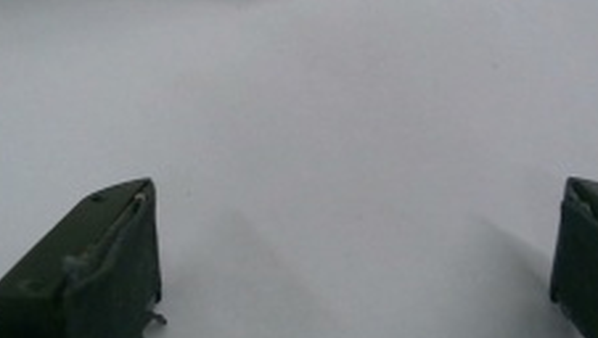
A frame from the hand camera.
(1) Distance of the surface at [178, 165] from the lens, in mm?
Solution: 121
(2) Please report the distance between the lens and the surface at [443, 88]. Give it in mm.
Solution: 130
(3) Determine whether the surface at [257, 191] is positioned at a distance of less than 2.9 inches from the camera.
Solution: no
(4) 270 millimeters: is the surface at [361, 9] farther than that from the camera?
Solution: no
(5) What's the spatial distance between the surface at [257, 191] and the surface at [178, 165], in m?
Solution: 0.018
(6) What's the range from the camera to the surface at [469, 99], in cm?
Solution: 12.9
